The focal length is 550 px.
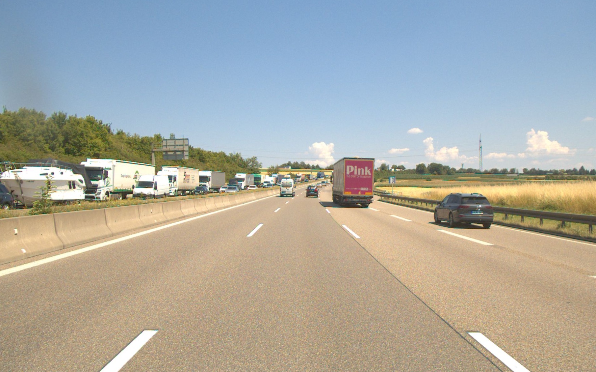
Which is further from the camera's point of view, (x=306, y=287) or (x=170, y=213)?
(x=170, y=213)

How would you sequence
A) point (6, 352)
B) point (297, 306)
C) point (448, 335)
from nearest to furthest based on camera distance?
point (6, 352) → point (448, 335) → point (297, 306)

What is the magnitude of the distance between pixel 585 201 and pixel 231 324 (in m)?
23.5

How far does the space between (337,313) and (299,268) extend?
3837 mm

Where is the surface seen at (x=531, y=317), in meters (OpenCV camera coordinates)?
(2.90, 1.56, 6.71)

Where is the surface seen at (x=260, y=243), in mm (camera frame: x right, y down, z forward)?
(-1051, 1529, 15152)

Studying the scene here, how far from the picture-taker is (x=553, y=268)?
36.5 ft

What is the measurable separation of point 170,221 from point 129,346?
63.3ft

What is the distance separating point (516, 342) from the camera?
5553 mm

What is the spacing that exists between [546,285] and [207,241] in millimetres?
9404

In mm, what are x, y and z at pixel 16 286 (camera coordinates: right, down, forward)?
(-4291, 1466, 8393)

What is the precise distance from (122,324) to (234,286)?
2.62 metres

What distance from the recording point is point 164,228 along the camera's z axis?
20533 millimetres

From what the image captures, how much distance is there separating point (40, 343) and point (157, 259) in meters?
6.37

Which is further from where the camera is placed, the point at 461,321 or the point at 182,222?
the point at 182,222

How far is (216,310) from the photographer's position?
691 centimetres

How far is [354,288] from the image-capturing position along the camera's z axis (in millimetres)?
8623

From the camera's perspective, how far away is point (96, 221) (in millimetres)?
15984

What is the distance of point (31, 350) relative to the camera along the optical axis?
203 inches

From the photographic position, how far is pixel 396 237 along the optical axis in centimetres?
1778

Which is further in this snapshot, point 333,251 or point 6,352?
point 333,251

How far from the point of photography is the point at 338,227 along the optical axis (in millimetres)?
21775

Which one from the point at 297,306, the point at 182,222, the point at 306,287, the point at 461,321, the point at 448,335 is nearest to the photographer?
the point at 448,335
